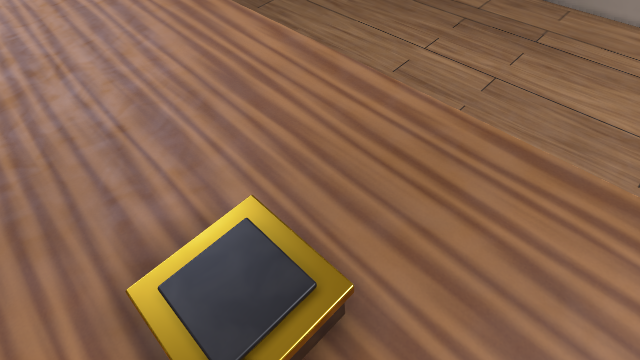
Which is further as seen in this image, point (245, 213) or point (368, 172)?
point (368, 172)

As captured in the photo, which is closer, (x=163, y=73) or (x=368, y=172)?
(x=368, y=172)

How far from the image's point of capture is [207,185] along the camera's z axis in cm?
37.0

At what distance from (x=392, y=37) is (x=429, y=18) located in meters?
0.265

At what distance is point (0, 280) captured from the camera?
0.321m

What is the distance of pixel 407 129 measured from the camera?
15.63 inches

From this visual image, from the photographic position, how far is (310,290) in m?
0.236

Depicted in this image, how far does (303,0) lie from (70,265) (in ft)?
7.220

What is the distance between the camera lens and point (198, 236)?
0.891 ft

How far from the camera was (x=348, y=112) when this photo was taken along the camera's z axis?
42.2 centimetres

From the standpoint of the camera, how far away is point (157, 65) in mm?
515

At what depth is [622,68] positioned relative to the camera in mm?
1582

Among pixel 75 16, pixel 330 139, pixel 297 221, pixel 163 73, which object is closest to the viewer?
pixel 297 221

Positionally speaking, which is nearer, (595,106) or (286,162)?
(286,162)

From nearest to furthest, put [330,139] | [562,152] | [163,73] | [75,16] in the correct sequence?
[330,139] → [163,73] → [75,16] → [562,152]

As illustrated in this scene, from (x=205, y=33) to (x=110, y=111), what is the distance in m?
0.190

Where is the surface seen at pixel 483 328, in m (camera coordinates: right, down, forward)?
(0.117, 0.106, 0.265)

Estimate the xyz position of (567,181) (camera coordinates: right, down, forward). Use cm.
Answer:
(22.5, 0.1, 33.8)

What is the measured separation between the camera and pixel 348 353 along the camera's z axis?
262 mm

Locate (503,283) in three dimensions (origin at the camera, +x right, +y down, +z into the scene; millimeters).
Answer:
(140, 79, 284)

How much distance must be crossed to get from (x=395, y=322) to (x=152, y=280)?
0.174 m

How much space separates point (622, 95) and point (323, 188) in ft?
5.506

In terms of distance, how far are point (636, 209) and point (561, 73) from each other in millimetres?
1567
